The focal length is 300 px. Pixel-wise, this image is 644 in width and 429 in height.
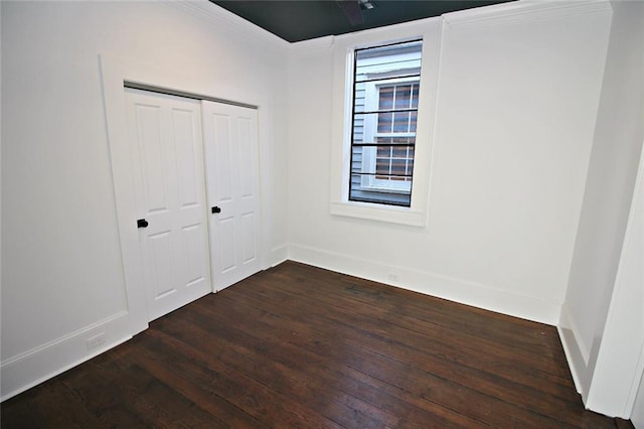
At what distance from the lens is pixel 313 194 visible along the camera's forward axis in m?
4.05

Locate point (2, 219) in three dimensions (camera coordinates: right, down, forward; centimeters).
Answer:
(-192, 3, 178)

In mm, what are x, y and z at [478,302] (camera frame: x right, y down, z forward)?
(1651, 929, 3115)

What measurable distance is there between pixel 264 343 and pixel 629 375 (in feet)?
7.85

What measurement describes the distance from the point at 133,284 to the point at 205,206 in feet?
3.28

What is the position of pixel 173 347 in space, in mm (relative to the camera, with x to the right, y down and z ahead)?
(-1194, 1072, 2375)

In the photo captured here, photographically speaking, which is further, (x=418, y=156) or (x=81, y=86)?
(x=418, y=156)

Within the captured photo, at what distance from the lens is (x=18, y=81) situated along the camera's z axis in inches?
69.4

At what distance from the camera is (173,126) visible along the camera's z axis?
107 inches

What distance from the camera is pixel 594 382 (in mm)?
1812

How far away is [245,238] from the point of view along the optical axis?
11.9 ft

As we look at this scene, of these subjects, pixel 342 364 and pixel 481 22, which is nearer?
pixel 342 364

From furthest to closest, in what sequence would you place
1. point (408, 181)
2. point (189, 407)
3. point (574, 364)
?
1. point (408, 181)
2. point (574, 364)
3. point (189, 407)

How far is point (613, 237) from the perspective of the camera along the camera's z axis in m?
1.86

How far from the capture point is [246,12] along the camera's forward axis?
2959mm

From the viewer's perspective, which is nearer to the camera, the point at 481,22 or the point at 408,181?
the point at 481,22

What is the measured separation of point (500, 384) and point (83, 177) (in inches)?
129

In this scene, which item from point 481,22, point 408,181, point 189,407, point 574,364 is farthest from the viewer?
point 408,181

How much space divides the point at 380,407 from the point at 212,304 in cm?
194

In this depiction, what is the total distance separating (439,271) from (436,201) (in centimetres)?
78

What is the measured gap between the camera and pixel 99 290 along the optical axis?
7.50 feet

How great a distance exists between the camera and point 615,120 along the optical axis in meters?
2.10

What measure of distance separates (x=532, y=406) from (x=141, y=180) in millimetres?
3302
